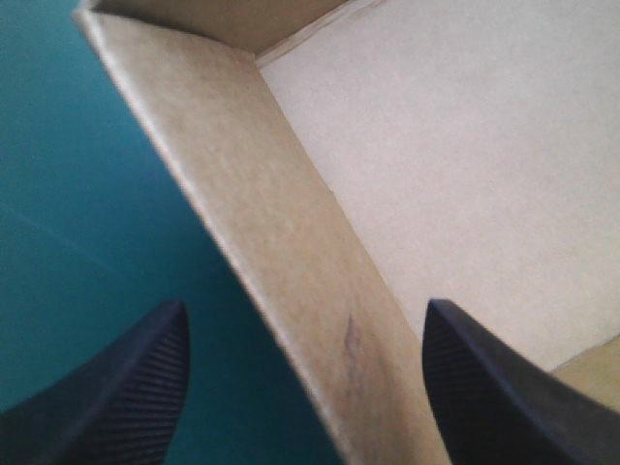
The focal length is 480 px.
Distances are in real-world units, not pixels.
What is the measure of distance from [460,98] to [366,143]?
41 millimetres

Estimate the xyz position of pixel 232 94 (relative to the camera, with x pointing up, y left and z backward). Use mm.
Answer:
(33, 22, -139)

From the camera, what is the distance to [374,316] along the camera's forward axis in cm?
15.7

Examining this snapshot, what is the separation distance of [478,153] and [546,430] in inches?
5.60

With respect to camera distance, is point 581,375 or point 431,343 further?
point 581,375

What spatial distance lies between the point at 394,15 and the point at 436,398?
0.14 metres

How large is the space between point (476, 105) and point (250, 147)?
106 mm

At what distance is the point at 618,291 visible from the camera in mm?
201

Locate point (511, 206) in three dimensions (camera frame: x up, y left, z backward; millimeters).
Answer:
(1, -84, -196)

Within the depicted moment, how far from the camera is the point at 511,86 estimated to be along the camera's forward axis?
191 millimetres

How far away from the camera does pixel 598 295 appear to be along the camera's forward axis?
0.20m

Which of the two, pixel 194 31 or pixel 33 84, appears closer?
pixel 194 31

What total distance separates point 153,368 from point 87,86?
0.443ft

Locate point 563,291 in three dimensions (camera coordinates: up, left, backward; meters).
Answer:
(-0.034, -0.106, -0.200)

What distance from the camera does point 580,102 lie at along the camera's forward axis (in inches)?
7.57

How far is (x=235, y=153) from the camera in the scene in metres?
0.12

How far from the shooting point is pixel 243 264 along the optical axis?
92 mm

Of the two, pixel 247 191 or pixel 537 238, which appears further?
pixel 537 238

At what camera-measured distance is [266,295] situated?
0.09 metres

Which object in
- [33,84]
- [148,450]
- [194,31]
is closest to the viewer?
[148,450]

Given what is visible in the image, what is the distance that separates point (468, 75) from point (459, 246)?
0.07 m

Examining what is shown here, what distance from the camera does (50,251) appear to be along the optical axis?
0.20 m

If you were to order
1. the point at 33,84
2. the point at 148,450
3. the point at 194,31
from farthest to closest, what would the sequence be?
the point at 33,84 → the point at 194,31 → the point at 148,450
